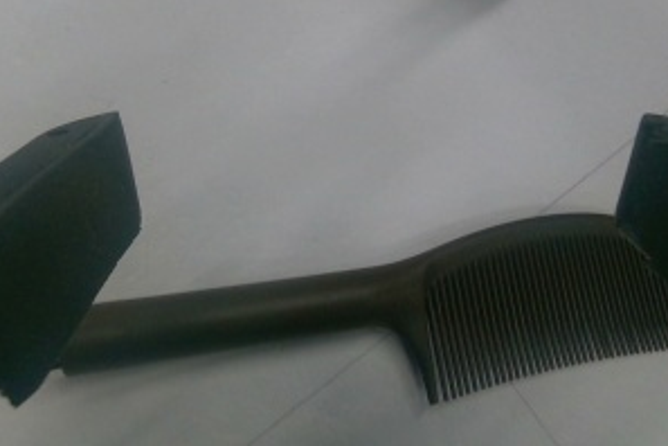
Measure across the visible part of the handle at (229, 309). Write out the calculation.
Physical size ≈ 1.7 cm
Edge pixels: (227, 289), (235, 345)
Size in pixels = √((235 - 227)² + (345 - 289)²) = 57 px
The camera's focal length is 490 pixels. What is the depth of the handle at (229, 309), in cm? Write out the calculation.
Depth = focal length · physical size / size in pixels = 490 · 1.7 / 57 = 14.6 cm
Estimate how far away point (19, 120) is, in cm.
16.5
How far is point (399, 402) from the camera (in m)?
0.157
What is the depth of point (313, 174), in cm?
17.5
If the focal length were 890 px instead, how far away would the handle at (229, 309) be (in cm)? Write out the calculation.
Depth = focal length · physical size / size in pixels = 890 · 1.7 / 57 = 26.5 cm
